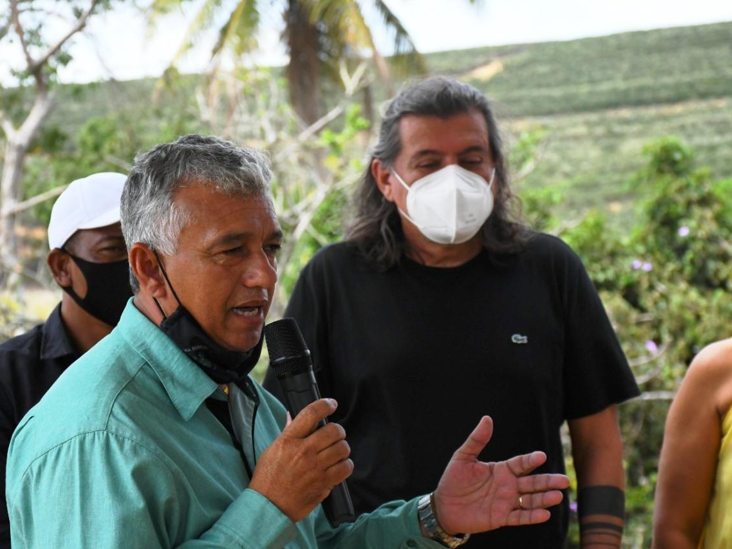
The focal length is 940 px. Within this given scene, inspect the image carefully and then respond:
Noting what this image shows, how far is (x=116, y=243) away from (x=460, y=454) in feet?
3.52

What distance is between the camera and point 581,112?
54.7ft

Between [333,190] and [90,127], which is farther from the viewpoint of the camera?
[90,127]

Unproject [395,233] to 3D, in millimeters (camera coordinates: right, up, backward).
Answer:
(92, 128, -2911)

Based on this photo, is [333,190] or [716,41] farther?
[716,41]

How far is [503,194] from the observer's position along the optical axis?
299cm

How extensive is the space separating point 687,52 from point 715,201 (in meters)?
9.26

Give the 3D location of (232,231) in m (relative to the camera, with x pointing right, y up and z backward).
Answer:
(-0.24, 0.08, -1.66)

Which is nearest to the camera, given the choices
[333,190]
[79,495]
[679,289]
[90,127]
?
[79,495]

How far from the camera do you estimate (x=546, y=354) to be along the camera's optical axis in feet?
8.62

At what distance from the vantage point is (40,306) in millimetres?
8302

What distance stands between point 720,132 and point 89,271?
13070mm

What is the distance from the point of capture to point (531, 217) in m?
8.26

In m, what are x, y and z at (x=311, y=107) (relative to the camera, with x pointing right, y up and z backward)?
(-0.79, 2.42, -13.50)

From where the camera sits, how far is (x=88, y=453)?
143 cm

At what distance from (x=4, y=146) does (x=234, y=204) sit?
828 cm

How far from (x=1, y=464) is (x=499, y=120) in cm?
188

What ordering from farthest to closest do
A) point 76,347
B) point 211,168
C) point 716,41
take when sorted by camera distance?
point 716,41 > point 76,347 > point 211,168

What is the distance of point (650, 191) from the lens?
912 centimetres

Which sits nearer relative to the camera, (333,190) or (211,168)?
(211,168)

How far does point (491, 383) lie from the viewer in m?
2.60

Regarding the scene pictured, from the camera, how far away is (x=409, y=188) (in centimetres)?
282

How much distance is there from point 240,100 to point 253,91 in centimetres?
38
